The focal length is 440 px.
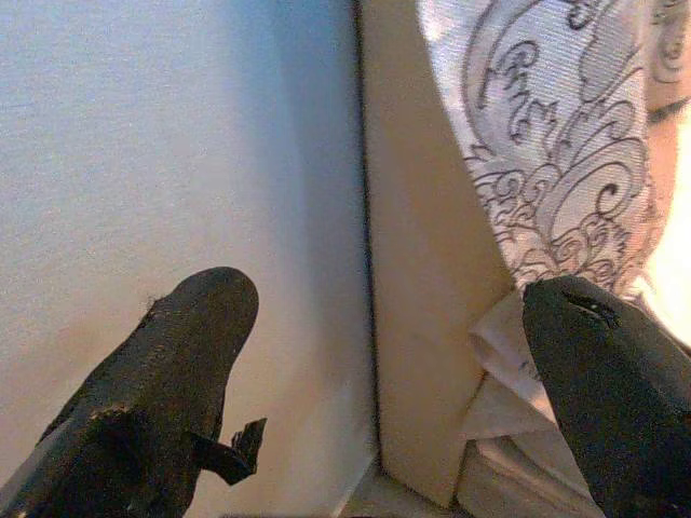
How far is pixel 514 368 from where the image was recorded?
0.37m

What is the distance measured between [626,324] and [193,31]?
0.22 meters

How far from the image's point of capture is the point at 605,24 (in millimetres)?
220

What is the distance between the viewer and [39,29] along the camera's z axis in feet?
0.52

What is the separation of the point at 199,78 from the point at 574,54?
0.19m

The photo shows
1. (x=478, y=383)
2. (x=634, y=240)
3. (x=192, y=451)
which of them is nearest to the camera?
(x=192, y=451)

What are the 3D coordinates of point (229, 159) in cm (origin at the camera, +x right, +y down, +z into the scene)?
(-6.9, -6.0, 25.5)

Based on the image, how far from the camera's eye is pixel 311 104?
0.30 m

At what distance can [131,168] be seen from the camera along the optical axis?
207mm

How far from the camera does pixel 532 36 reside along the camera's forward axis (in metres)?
0.21

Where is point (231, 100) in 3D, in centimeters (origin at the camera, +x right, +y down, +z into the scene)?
(-6.5, -8.9, 24.2)

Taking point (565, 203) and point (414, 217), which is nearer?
point (565, 203)

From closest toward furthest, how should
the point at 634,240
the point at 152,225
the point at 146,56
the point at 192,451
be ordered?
the point at 192,451 < the point at 146,56 < the point at 152,225 < the point at 634,240

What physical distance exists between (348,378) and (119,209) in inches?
14.94

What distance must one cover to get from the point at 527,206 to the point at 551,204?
1.8 cm

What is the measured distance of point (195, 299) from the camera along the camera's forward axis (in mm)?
81

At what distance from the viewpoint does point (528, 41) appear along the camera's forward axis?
212 mm

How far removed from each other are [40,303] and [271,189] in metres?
0.15

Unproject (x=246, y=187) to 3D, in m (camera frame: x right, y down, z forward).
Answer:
(-0.064, -0.047, 0.276)

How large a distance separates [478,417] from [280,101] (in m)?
0.41

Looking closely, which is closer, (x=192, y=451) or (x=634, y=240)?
(x=192, y=451)

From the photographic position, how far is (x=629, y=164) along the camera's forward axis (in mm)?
268
